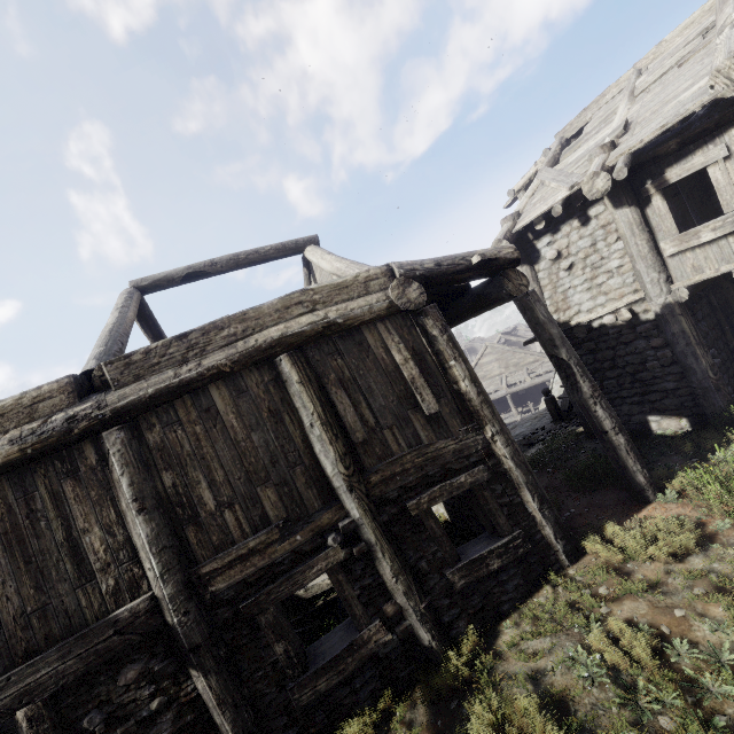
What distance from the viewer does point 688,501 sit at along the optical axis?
5910 millimetres

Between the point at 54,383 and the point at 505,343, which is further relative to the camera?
the point at 505,343

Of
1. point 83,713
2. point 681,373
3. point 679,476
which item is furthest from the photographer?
point 681,373

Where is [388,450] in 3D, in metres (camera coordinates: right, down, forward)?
(0.32, 1.23, 5.45)

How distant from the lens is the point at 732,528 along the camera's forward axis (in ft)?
16.7

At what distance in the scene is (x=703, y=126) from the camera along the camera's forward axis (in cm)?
669

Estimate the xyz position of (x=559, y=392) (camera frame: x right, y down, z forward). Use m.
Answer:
(9.48, 1.27, 18.11)

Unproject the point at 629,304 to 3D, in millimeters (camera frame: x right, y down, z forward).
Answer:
(6003, -1432, 8406)

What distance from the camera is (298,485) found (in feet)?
16.7

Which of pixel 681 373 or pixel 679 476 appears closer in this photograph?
pixel 679 476

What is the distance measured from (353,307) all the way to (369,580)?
389 centimetres

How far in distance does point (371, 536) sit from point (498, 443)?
2.41 meters

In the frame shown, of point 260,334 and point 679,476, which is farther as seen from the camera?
point 679,476

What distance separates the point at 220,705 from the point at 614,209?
10.9 meters

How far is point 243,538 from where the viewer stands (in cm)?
478

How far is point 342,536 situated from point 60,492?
3518 millimetres

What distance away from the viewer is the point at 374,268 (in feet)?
19.4

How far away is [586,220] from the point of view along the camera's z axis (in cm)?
864

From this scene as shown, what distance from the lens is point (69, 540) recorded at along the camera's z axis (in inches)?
171

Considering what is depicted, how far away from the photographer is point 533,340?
34.1 feet

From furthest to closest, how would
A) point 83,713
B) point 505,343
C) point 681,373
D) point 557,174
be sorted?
point 505,343 > point 557,174 > point 681,373 > point 83,713

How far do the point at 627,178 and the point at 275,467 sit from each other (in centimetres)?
914

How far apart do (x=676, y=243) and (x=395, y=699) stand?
9.46 m
